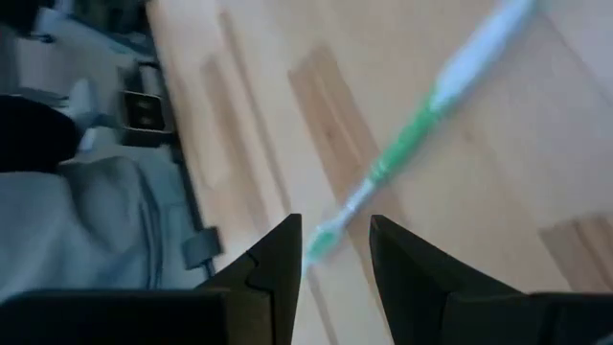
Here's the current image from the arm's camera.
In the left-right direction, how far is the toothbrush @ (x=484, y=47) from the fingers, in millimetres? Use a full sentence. The horizontal offset in the image from the tool tip to the toothbrush @ (x=484, y=47) is 72 millimetres right.
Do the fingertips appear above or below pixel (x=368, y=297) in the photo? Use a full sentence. The fingertips appear above pixel (x=368, y=297) in the photo.
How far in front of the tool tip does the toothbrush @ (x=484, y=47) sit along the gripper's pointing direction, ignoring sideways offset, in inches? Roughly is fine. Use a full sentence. Ignoring sideways offset, the toothbrush @ (x=484, y=47) is ahead of the fingertips along the approach axis by 2 inches.
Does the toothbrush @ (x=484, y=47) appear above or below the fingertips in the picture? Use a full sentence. The toothbrush @ (x=484, y=47) appears above the fingertips in the picture.
